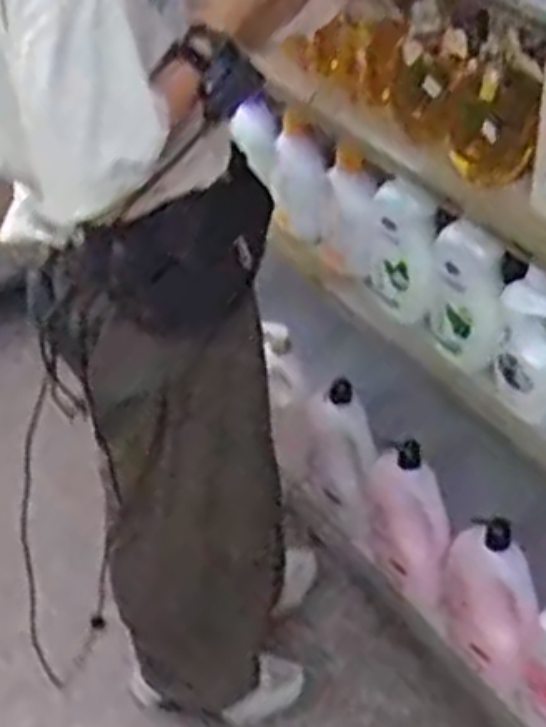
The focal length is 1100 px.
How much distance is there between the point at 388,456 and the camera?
1.682m

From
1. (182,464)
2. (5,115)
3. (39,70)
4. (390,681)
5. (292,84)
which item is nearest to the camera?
(39,70)

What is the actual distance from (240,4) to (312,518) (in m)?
1.000

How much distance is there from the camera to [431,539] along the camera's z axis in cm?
159.5

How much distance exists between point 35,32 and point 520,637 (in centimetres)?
105.4

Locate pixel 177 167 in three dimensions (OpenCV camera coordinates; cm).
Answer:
(-9.7, -19.9, 110.6)

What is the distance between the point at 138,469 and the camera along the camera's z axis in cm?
137.5

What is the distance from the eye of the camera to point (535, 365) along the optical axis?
137.3 centimetres

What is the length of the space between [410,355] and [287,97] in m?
0.425

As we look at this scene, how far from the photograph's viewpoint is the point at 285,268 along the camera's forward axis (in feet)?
5.726

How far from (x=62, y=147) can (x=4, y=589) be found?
4.003 ft

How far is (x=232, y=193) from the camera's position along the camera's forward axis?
1181 millimetres

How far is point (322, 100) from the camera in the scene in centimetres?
155.8

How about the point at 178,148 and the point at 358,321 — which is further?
the point at 358,321

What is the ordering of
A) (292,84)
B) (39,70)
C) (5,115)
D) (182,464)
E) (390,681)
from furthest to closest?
(390,681), (292,84), (182,464), (5,115), (39,70)

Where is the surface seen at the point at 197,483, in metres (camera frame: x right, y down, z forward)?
(-0.096, 0.152, 1.424)

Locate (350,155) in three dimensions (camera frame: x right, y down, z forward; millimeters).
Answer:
(109, -293, 1523)

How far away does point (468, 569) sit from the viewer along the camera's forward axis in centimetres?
152.8

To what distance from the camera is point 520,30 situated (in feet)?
3.809

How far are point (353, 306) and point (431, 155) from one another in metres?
0.403

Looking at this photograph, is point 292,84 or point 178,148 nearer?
point 178,148

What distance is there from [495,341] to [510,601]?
0.365 metres

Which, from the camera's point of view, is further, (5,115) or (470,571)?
(470,571)
